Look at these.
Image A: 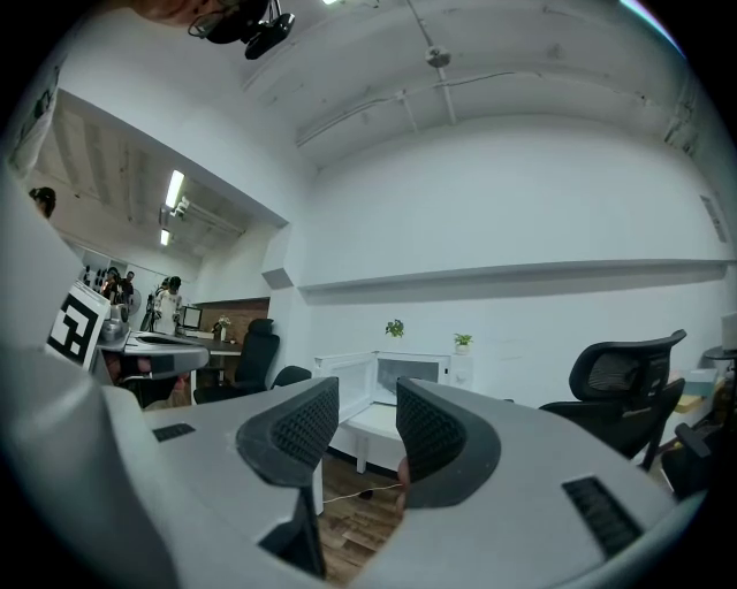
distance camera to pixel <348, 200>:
1.6 m
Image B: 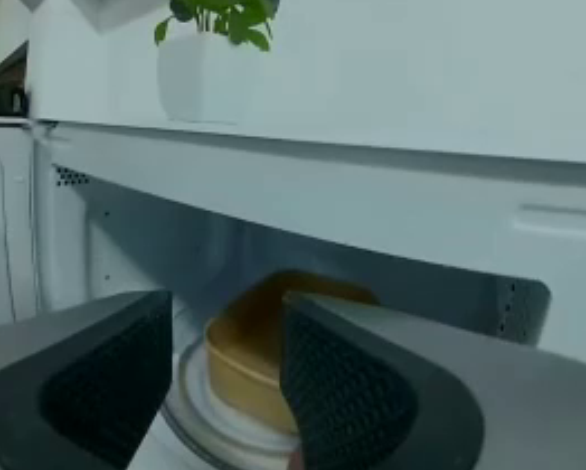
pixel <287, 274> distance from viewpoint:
0.4 m
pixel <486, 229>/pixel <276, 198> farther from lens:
Pixel <276, 198>
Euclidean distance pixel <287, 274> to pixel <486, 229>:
0.3 m
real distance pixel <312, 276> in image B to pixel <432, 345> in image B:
0.3 m
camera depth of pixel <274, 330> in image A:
1.6 m
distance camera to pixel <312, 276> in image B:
0.4 m
